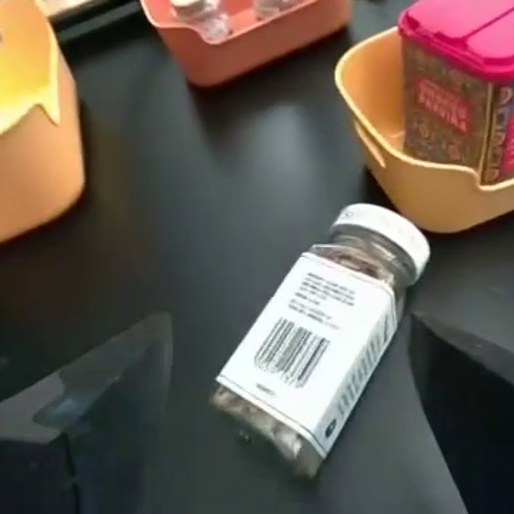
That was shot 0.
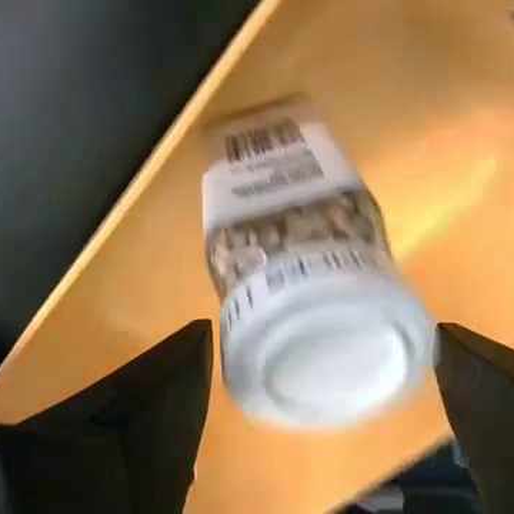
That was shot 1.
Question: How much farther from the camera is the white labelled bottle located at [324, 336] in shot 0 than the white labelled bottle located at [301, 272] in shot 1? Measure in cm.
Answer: 8

